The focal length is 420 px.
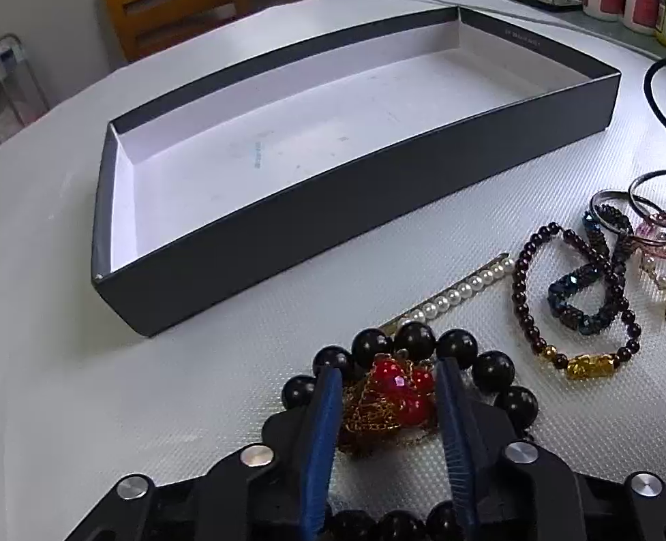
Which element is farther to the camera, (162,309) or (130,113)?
(130,113)

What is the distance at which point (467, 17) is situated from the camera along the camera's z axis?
29.0 cm

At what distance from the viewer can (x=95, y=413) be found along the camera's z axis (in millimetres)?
156

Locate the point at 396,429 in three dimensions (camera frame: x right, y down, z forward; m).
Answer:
(0.018, 0.046, 0.115)

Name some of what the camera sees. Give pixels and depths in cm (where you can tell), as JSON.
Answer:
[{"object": "dark blue beaded band", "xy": [585, 293]}, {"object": "gold charm", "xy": [579, 361], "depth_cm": 12.4}, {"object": "white table mat", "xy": [50, 402], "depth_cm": 16.4}]

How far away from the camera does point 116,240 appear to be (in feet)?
0.625

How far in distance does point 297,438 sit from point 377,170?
114 mm

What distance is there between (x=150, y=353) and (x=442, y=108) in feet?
0.720

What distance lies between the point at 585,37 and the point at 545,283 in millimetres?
345

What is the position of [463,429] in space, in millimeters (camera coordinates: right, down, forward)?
(27, 34, 83)

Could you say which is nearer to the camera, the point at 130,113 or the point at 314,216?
the point at 314,216

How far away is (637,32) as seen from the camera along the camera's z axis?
338 millimetres

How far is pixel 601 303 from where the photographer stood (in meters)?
0.141

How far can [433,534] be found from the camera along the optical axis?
0.098m

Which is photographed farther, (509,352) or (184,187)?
(184,187)

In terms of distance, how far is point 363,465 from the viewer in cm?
12.5

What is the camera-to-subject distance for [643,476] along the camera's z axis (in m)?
0.056

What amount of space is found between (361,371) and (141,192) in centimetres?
19.7
